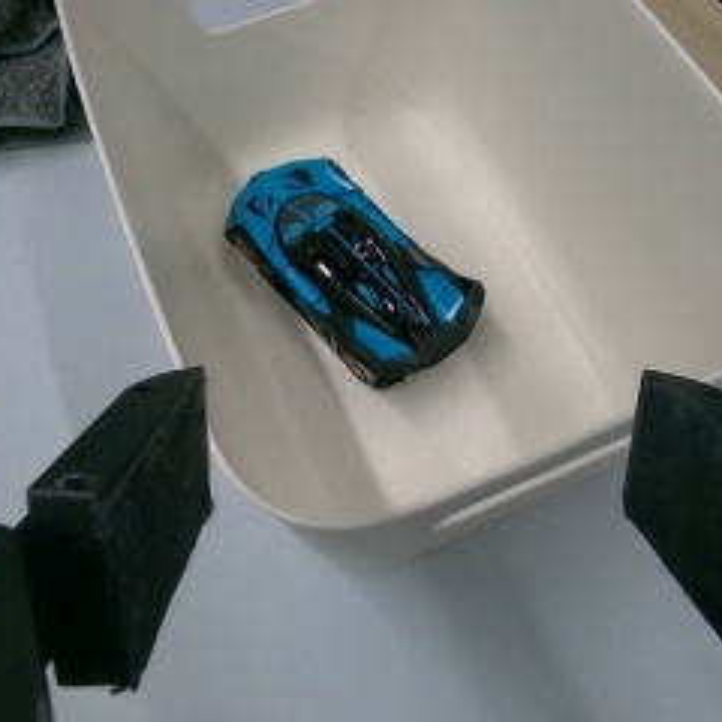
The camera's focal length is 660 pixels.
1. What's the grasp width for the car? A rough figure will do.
Around 0.07 m across.
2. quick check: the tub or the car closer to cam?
The tub is nearer the lens.
